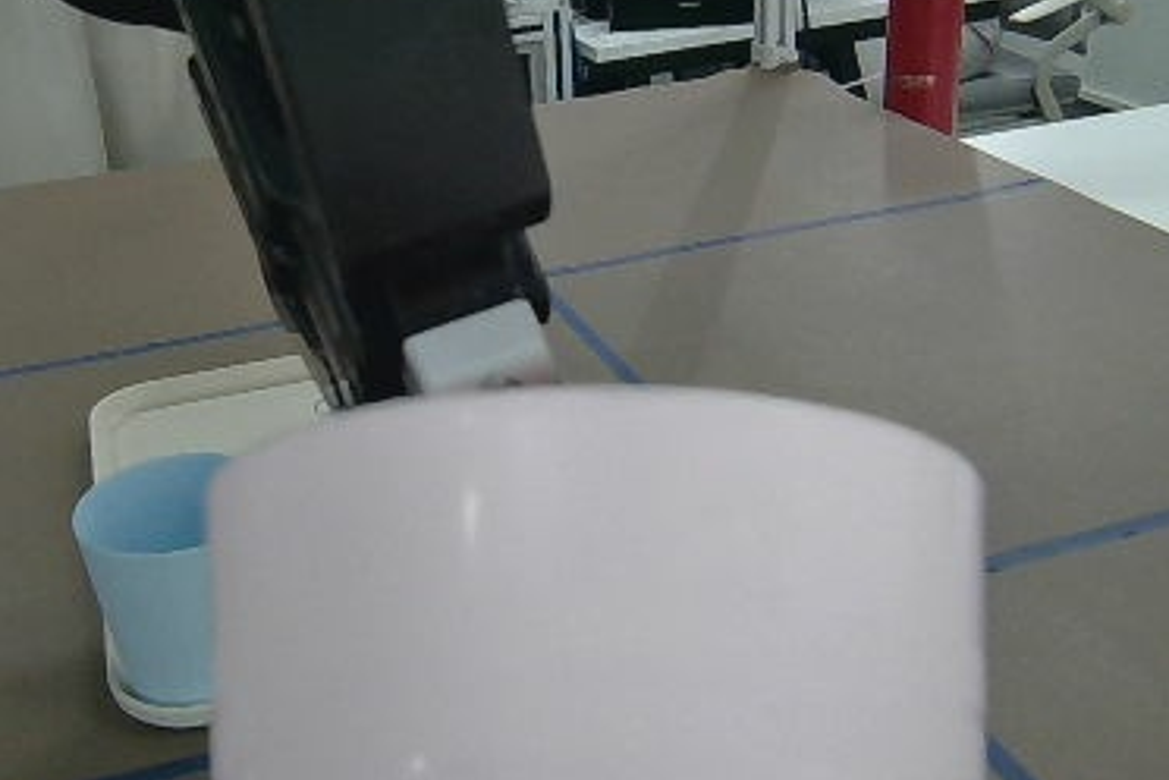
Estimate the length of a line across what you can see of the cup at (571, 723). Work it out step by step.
Real size ≈ 7.7 cm
Endpoints: (215, 723), (982, 723)
Size in pixels = 982 - 215 = 767 px
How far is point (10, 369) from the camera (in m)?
0.901
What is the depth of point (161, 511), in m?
0.590
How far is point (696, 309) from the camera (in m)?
0.904
